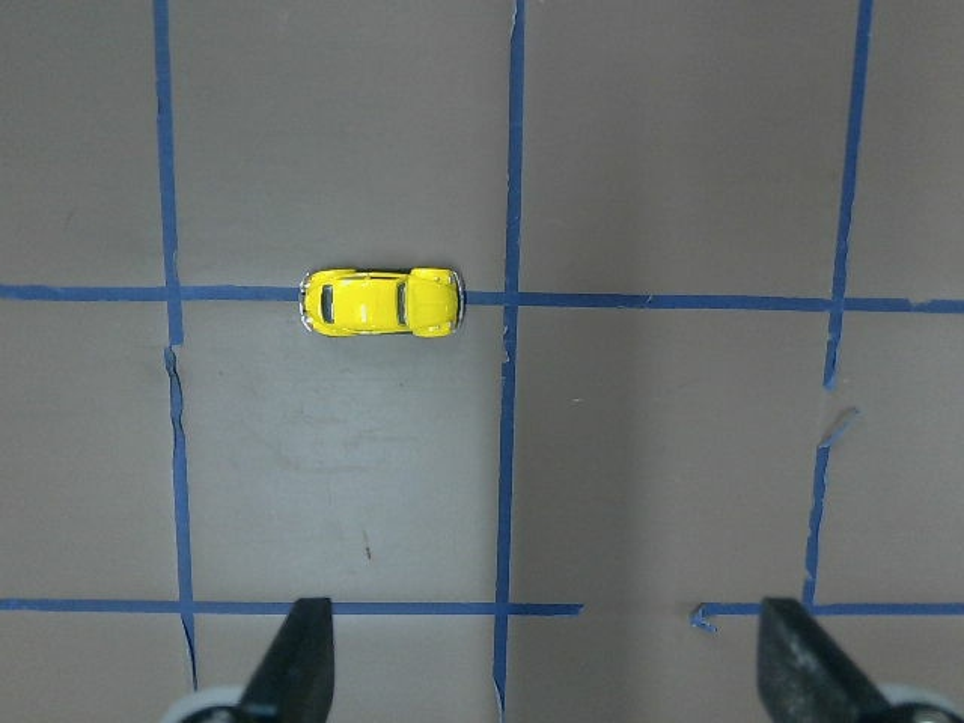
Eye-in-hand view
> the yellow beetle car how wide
approximately 4.2 cm
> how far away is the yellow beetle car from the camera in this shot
approximately 46.6 cm
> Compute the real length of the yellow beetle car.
approximately 11.4 cm
